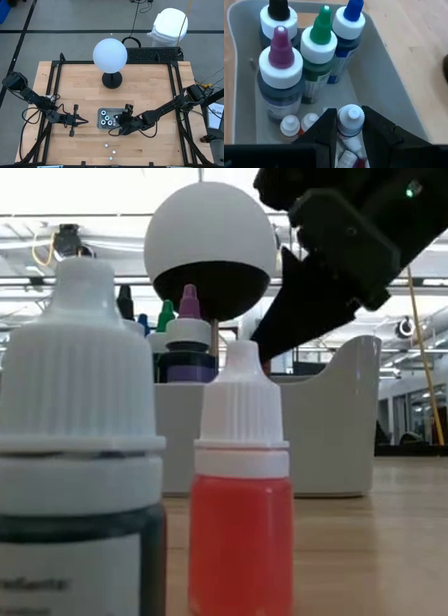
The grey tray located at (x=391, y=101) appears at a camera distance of 153 mm.
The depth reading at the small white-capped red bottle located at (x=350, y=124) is 87 mm.
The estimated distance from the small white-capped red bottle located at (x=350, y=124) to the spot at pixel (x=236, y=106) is 89 mm.
